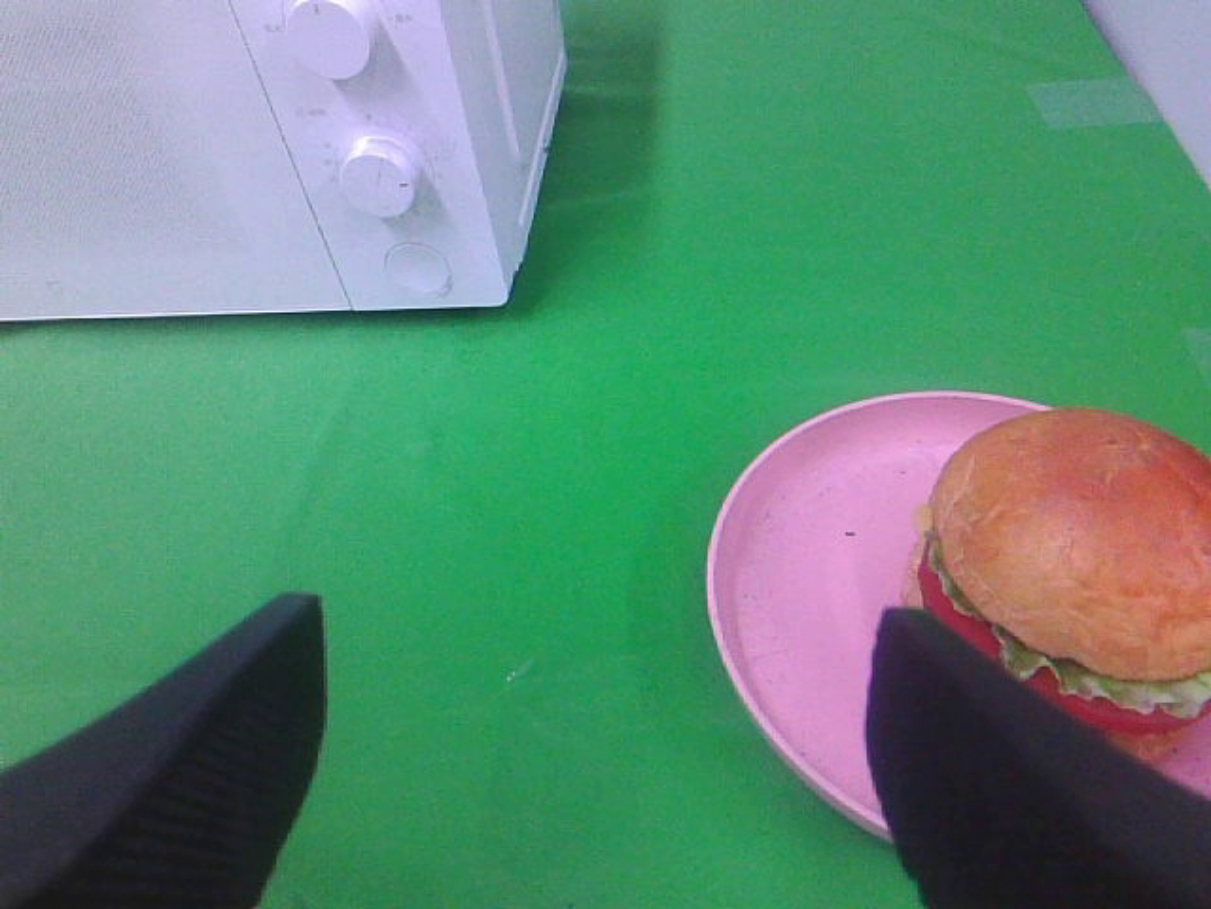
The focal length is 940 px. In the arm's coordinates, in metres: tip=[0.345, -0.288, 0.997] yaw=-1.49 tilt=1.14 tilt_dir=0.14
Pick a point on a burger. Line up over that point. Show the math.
Burger: pixel (1079, 557)
Going straight down, the gripper lands: below the picture
Gap right in the picture ≈ 0.130 m
Gap up in the picture ≈ 0.109 m
Picture right, in the arm's axes = (cos(yaw), sin(yaw)) = (cos(-1.49), sin(-1.49)) = (0.081, -0.997)
Picture up, in the arm's axes = (-sin(yaw), cos(yaw)) = (0.997, 0.081)
Move = gap right × picture right + gap up × picture up = 0.130 × (0.081, -0.997) + 0.109 × (0.997, 0.081) = (0.119, -0.121) m
Target = tip + move = (0.345, -0.288) + (0.119, -0.121) = (0.464, -0.409) m
Length of the move = √(0.119² + (-0.121)²) = 0.170 m
Lined up before moving (within 0.02 m)? 0.170 ≥ 0.02, so no
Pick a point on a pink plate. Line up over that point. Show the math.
Pink plate: pixel (833, 550)
Going straight down, the gripper lands: below the picture
Gap right in the picture ≈ 0.076 m
Gap up in the picture ≈ 0.186 m
Picture right, in the arm's axes = (cos(yaw), sin(yaw)) = (cos(-1.49), sin(-1.49)) = (0.081, -0.997)
Picture up, in the arm's axes = (-sin(yaw), cos(yaw)) = (0.997, 0.081)
Move = gap right × picture right + gap up × picture up = 0.076 × (0.081, -0.997) + 0.186 × (0.997, 0.081) = (0.192, -0.061) m
Target = tip + move = (0.345, -0.288) + (0.192, -0.061) = (0.537, -0.349) m
Length of the move = √(0.192² + (-0.061)²) = 0.201 m
Lined up before moving (within 0.02 m)? 0.201 ≥ 0.02, so no
